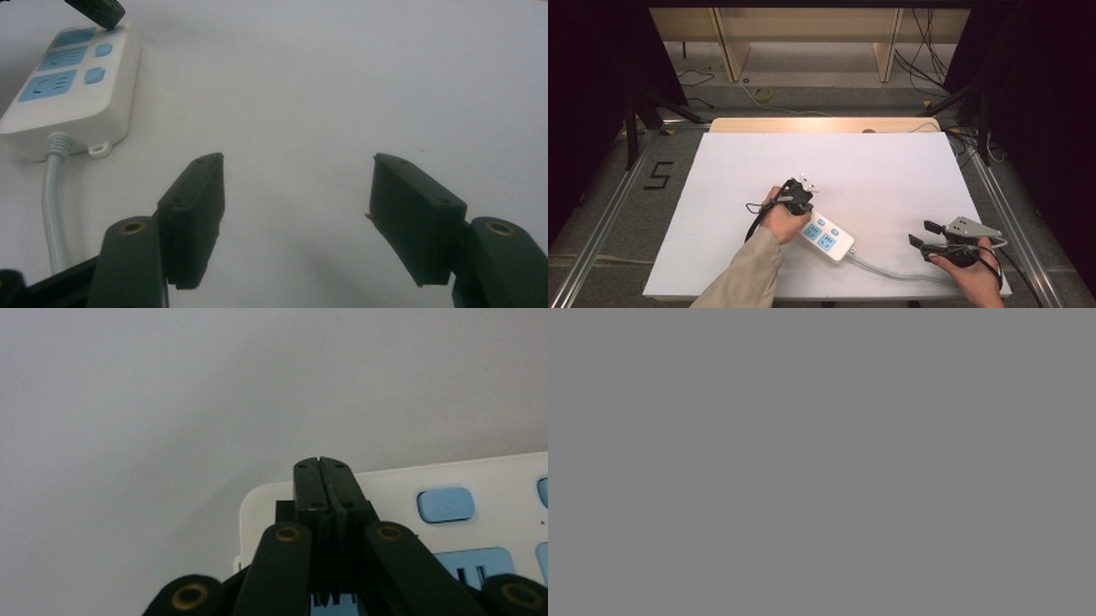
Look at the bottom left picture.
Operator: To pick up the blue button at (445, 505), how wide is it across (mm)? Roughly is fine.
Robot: about 12 millimeters
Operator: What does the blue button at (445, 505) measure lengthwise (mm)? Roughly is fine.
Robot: about 19 millimeters
